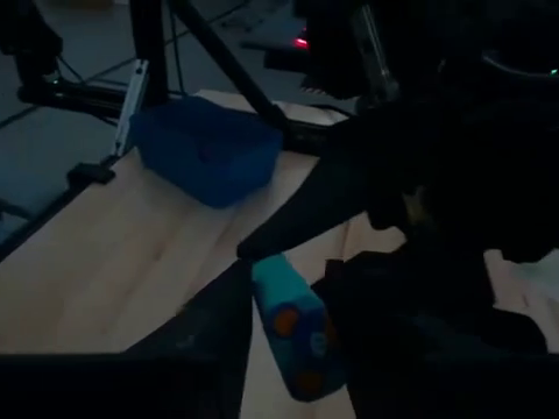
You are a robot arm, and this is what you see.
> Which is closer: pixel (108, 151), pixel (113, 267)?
Pixel (113, 267), I think.
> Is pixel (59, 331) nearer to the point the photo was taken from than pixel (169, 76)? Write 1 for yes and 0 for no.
1
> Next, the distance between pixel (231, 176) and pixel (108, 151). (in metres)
Roughly 0.246 m in a straight line.
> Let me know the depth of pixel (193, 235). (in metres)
I'd estimate 0.422 m.
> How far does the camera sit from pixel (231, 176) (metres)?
Its depth is about 0.434 m.
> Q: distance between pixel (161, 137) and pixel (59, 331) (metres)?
Looks like 0.256 m.
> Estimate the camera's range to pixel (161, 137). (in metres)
About 0.470 m.
